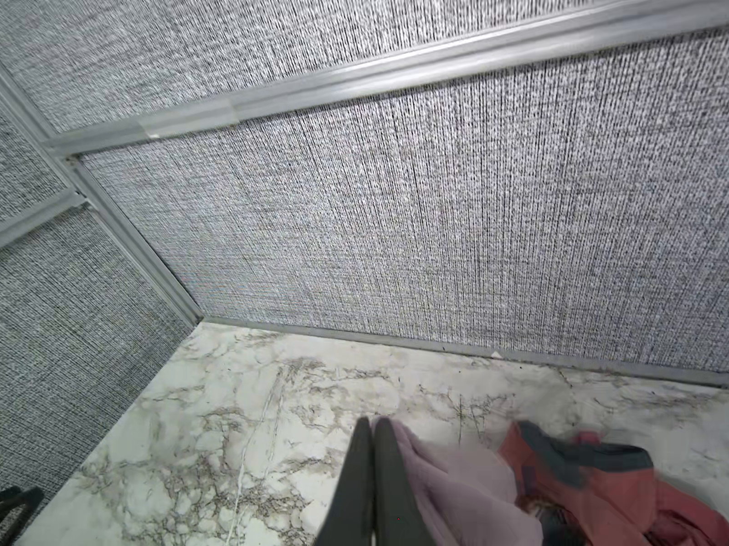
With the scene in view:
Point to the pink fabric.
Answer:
(463,487)

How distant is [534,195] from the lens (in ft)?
1.251

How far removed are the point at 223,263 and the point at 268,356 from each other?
0.222 metres

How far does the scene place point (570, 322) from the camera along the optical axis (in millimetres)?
492

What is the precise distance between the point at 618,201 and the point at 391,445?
42.5 centimetres

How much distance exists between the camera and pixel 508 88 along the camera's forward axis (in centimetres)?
31.9

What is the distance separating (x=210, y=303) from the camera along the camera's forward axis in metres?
0.841

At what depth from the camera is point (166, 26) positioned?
404mm

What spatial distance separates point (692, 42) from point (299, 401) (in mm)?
693

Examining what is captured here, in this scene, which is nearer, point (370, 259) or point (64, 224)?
point (370, 259)

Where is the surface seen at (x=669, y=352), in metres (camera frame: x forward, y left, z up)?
(0.460, -0.479, -0.117)

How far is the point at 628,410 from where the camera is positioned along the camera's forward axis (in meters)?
0.438

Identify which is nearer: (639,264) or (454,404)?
(639,264)

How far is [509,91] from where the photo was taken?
321mm

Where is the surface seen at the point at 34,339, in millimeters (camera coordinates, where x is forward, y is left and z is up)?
(625, 637, -120)

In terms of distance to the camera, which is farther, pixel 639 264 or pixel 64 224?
pixel 64 224

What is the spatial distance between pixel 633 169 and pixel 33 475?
1099 mm

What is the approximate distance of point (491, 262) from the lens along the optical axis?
18.41 inches
